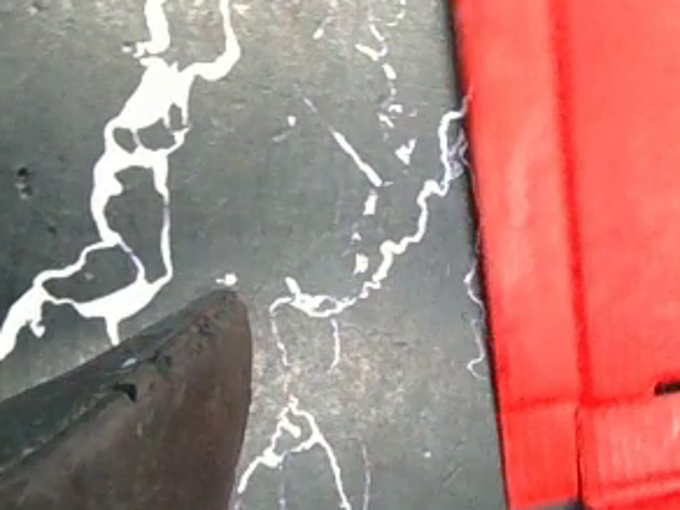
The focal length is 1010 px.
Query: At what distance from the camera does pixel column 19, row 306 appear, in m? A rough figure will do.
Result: 0.23 metres
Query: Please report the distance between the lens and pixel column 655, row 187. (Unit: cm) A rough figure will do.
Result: 25 centimetres
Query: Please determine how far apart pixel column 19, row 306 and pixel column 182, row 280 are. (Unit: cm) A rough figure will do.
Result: 3 centimetres
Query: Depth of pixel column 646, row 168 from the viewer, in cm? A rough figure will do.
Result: 25 centimetres
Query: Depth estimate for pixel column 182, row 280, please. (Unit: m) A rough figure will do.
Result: 0.24 metres
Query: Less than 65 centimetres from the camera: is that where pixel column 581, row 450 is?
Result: yep
